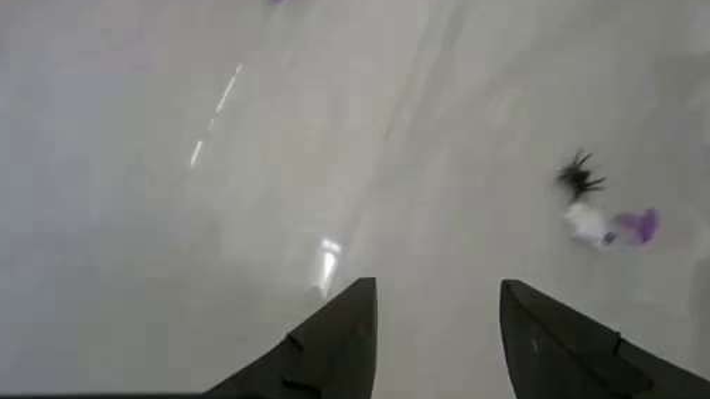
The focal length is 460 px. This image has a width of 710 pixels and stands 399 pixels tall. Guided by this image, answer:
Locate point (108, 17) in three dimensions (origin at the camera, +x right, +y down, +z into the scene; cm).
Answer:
(-11.2, -8.3, 22.4)

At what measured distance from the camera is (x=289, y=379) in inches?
2.41

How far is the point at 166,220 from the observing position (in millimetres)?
214

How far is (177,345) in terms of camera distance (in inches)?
8.09

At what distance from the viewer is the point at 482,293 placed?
24.4cm

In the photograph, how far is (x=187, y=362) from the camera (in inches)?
8.07

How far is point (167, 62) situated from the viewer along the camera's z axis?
0.744 ft

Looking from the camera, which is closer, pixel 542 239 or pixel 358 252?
pixel 358 252

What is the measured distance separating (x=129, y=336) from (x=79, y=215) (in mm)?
56

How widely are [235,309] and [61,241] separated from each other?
7.7 cm

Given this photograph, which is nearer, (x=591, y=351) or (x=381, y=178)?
(x=591, y=351)

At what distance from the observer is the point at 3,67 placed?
0.690 feet

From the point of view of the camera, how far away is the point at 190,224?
216mm

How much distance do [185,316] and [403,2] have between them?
201 millimetres

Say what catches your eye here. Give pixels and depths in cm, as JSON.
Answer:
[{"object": "black spider", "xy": [582, 174], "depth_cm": 27.3}]

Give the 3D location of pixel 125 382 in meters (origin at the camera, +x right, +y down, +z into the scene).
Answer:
(-0.096, 0.077, 0.199)

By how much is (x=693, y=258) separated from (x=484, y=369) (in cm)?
17.4

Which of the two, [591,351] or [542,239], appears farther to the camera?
[542,239]
